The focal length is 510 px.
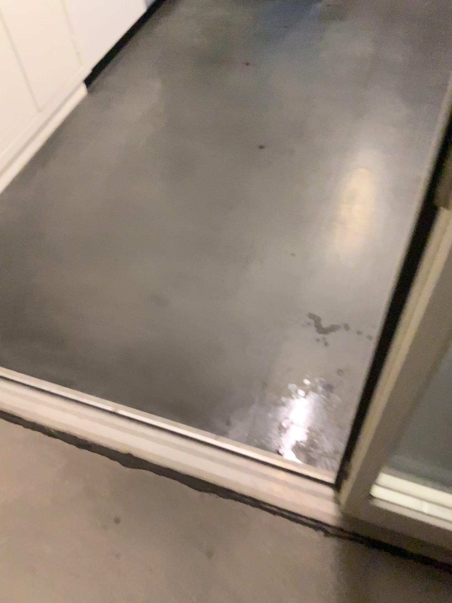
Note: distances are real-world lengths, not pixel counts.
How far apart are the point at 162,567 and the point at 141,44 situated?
2.38 meters

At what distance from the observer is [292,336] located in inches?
55.7

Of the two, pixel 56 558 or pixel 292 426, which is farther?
pixel 292 426

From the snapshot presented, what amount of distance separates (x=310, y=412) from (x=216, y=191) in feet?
2.93

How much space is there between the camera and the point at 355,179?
5.91 feet

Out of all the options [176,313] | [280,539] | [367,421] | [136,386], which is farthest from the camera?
[176,313]

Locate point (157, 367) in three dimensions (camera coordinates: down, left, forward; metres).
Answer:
(0.20, 0.19, 1.39)

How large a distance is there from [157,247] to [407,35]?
5.54ft

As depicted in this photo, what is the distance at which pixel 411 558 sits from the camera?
103 centimetres

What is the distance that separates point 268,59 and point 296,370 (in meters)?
1.64

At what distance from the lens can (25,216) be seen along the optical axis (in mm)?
1811

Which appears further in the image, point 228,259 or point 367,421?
point 228,259

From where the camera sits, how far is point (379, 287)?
1510mm

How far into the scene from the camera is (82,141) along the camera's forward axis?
6.79 feet

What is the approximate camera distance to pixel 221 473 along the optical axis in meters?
1.16

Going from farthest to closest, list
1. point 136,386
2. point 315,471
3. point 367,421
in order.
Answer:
point 136,386, point 315,471, point 367,421

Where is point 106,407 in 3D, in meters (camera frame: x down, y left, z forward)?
(0.28, 0.30, 1.27)

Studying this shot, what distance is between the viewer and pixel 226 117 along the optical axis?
2088 millimetres

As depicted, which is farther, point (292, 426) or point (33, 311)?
point (33, 311)

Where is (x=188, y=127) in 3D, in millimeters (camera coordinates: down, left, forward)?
(-689, 150, 2070)

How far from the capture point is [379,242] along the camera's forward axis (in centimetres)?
161

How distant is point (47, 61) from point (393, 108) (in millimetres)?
1386

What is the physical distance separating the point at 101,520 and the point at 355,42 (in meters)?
2.29
